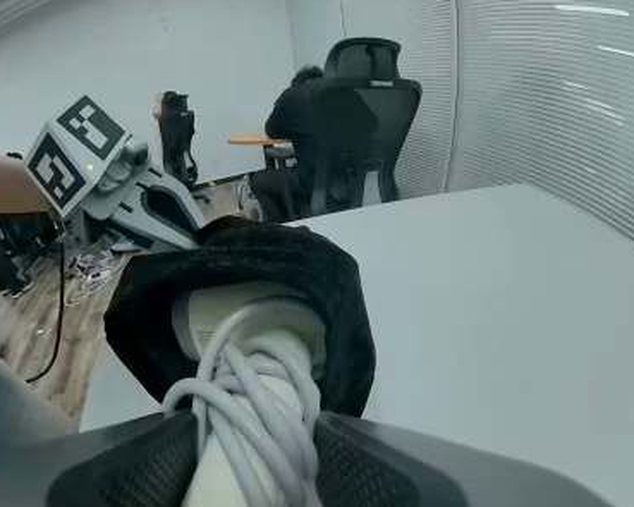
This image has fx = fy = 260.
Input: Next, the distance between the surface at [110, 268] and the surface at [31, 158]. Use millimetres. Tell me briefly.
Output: I get 2034 millimetres.
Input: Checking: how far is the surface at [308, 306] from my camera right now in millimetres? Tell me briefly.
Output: Maybe 113 millimetres.
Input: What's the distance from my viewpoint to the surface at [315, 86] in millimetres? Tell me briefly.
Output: Depth: 881 millimetres.
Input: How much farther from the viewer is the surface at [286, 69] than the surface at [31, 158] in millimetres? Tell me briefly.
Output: Around 2738 millimetres deeper.
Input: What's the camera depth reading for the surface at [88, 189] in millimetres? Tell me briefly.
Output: I'd estimate 158 millimetres.
